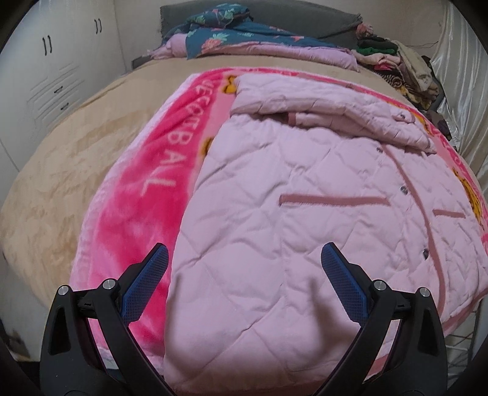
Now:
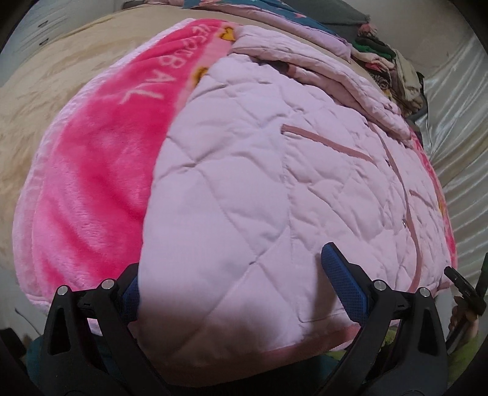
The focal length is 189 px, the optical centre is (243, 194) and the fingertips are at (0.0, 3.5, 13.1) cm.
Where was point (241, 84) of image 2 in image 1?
[239, 158]
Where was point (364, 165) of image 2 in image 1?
[369, 212]
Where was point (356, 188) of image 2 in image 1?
[359, 243]
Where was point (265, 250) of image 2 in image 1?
[258, 319]
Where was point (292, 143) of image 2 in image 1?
[288, 214]
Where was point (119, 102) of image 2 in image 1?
[139, 194]
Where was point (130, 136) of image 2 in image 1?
[154, 226]
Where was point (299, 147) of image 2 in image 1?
[295, 218]
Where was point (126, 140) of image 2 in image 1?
[151, 229]
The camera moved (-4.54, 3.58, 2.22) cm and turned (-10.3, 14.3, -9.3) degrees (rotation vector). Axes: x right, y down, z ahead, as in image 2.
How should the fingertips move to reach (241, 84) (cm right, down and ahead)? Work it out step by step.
Same point in image 1: (239, 158)
Lens distortion: significant, but it mostly cancels in the depth
With the camera's turn undone = (239, 158) rotated by (10.3, -14.3, 9.3) degrees = (199, 115)
Disparity in x = 199 - 241 = -42 px
Pixels from centre = 199 - 243 = -44 px
Depth = (focal length * move right - pixels from centre * move ahead) / disparity = (189 * (-4.54) - (-44) * 2.22) / (-42) = (-858.06 - (-97.68)) / (-42) = -760.38 / (-42) = 18.1 cm
Right of the camera ~ -0.2 cm
Down from the camera ~ -12.0 cm
Offset = (right, down, depth) - fingertips = (-0.2, -12.0, 18.1) - (0.0, 3.5, 13.1) = (-0.2, -15.5, 5.0) cm
Would the fingertips close on that exact spot? no
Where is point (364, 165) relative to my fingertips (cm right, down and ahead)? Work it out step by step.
Same point in image 1: (369, 212)
Lens distortion: significant, but it mostly cancels in the depth
With the camera's turn undone = (369, 212) rotated by (10.3, -14.3, 9.3) degrees = (308, 192)
Disparity in x = 308 - 364 = -56 px
Pixels from centre = 308 - 243 = 65 px
Depth = (focal length * move right - pixels from centre * move ahead) / disparity = (189 * (-4.54) - 65 * 2.22) / (-56) = (-858.06 - 144.3) / (-56) = -1002.36 / (-56) = 17.9 cm
Right of the camera ~ 13.6 cm
Down from the camera ~ -3.2 cm
Offset = (right, down, depth) - fingertips = (13.6, -3.2, 17.9) - (0.0, 3.5, 13.1) = (13.6, -6.7, 4.8) cm
Would the fingertips close on that exact spot? no
